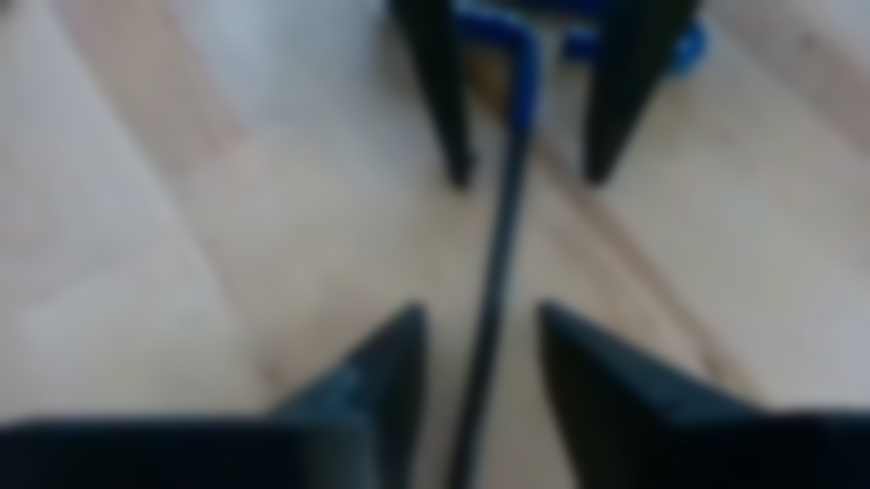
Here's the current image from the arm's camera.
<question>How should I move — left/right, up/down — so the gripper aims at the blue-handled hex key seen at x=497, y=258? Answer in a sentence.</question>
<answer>The horizontal and vertical correction to target the blue-handled hex key seen at x=497, y=258 is 0 centimetres to the right and 1 centimetre up.</answer>
